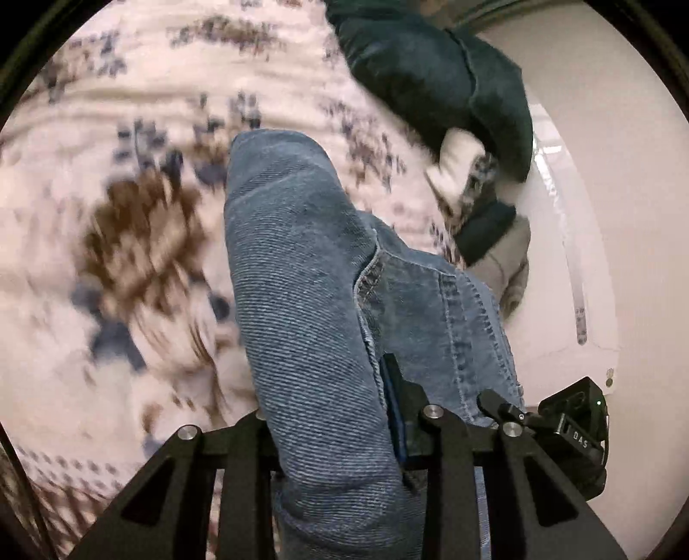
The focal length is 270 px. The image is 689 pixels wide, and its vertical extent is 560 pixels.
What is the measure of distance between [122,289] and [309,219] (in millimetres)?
218

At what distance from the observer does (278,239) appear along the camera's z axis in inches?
3.49

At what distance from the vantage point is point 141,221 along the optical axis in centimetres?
19.9

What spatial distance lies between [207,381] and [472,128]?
2.781 ft

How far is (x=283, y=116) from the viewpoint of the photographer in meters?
0.339

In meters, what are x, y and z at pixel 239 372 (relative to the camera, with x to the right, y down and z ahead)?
(-0.116, 0.086, 0.258)

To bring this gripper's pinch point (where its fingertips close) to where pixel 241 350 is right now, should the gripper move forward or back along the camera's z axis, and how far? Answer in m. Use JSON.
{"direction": "forward", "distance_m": 0.134}

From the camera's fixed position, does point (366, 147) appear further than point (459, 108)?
No

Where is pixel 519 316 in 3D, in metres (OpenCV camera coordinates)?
(0.586, 0.082, 0.757)

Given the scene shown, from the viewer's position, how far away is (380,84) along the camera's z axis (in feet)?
1.582

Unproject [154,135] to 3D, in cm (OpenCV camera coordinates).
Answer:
(-22.3, -18.1, 20.5)

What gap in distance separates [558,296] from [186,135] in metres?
1.010

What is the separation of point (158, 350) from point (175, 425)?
78 mm

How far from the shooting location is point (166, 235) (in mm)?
219

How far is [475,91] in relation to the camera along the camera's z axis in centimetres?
51.7

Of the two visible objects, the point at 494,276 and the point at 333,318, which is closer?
the point at 333,318

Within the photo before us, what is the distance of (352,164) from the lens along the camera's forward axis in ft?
1.412

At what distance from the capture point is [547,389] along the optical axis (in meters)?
0.659

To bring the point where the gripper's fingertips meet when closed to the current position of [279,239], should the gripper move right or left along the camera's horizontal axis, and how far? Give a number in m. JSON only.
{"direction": "left", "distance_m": 0.023}

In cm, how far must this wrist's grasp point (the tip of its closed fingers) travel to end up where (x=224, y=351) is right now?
17.8

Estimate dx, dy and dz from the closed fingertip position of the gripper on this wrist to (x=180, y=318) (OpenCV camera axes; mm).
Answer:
(-165, -9, 93)

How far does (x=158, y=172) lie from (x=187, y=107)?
0.364 ft

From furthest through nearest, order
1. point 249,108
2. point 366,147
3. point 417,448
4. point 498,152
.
point 498,152, point 366,147, point 249,108, point 417,448

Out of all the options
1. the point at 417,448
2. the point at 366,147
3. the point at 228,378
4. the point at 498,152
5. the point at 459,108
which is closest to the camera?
the point at 417,448

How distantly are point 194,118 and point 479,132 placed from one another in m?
0.733

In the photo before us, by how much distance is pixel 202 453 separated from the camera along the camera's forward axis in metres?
0.066

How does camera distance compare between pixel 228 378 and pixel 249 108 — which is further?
pixel 249 108
